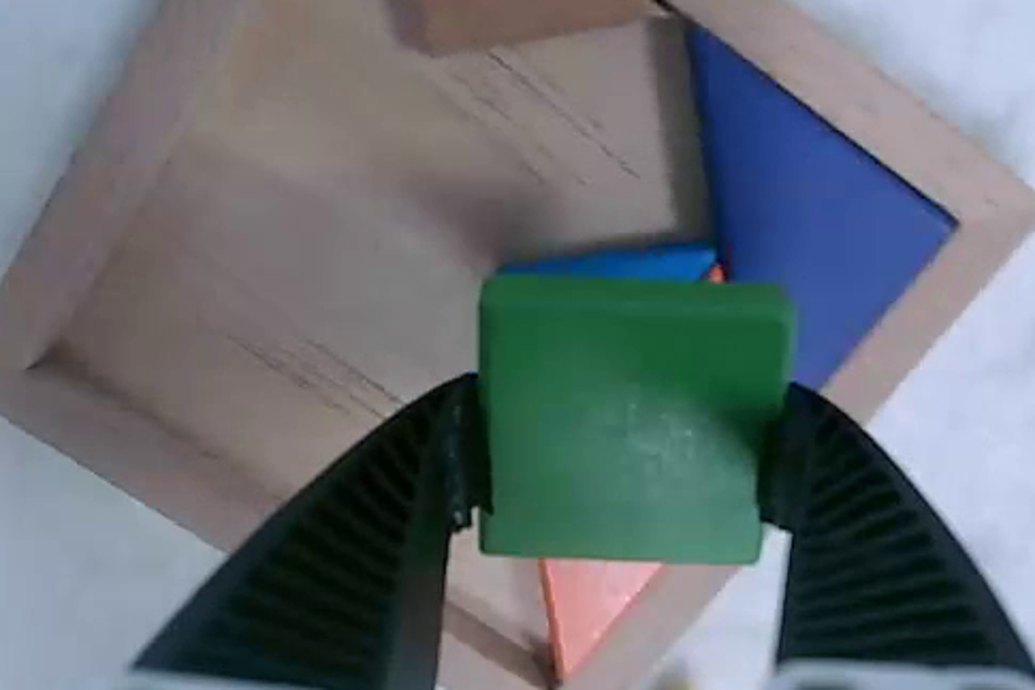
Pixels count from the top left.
<question>Does the green square measure narrower than 3 inches?
a) Yes
b) No</question>
<answer>a)</answer>
<question>The green square is fixed in place; which horizontal direction should the square wooden tray @ (x=252, y=265) be shifted to reach it?
a) left
b) right</question>
<answer>b)</answer>
<question>Is it left or right that the large blue triangle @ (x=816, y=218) needs to move in order to be horizontally centred in the image?
a) right
b) left</question>
<answer>b)</answer>
<question>Toward the square wooden tray @ (x=252, y=265), does the green square need to move up or down in the image?
a) up
b) down</question>
<answer>a)</answer>
